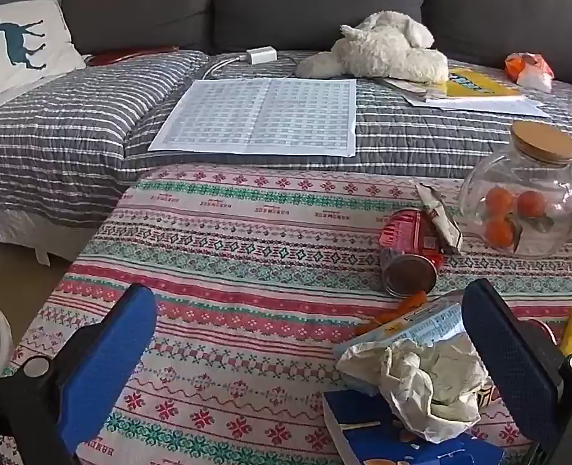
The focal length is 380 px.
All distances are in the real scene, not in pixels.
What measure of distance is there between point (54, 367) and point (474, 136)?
538mm

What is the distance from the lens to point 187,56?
2.834 feet

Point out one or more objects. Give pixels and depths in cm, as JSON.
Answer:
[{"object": "pale blue carton", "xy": [415, 328], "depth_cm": 24.3}, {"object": "red can", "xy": [410, 254], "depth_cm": 31.4}, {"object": "wrapper", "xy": [440, 218], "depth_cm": 34.6}, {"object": "patterned tablecloth", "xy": [219, 266], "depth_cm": 37.3}]

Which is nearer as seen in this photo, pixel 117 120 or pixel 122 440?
pixel 122 440

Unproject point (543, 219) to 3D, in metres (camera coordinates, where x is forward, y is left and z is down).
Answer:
(0.333, -0.270, -0.005)

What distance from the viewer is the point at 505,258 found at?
35.9 cm

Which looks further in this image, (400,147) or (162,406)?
(400,147)

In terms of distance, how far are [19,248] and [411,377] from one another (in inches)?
39.63

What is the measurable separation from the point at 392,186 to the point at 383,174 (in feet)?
0.141

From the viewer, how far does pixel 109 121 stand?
57.0 cm

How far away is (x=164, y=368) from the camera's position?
0.283 meters

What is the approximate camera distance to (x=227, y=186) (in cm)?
47.1

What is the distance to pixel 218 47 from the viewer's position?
0.906 meters

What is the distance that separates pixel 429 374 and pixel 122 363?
0.581 ft

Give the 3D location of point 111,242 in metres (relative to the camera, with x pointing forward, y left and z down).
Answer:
(0.401, 0.199, 0.016)

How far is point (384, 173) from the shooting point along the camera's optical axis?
0.493 metres

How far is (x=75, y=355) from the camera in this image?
0.248 ft

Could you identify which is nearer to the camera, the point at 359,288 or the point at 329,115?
the point at 359,288
